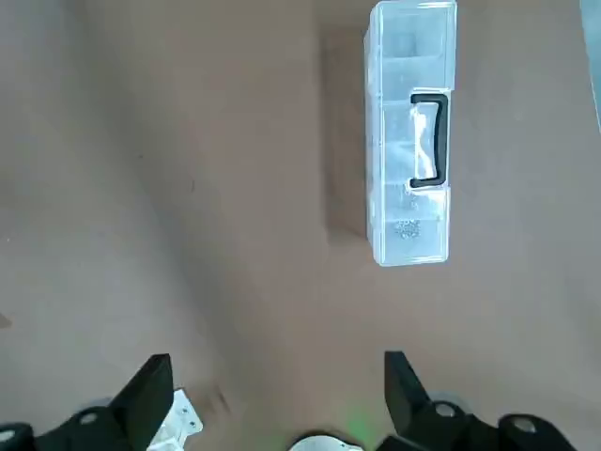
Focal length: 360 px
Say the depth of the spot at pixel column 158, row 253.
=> approximately 65.5 centimetres
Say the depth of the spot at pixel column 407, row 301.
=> approximately 67.7 centimetres
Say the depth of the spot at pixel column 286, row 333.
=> approximately 69.1 centimetres
